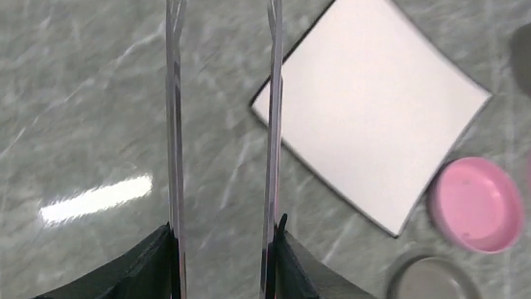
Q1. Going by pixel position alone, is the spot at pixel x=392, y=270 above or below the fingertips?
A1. below

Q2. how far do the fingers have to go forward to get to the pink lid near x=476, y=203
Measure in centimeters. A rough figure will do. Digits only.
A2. 20

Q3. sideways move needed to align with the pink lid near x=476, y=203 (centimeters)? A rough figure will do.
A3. 29 right

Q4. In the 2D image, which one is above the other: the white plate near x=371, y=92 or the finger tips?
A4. the white plate near x=371, y=92

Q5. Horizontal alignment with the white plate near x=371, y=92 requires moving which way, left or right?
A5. right

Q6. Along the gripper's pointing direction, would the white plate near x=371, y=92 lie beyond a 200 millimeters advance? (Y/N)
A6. Y

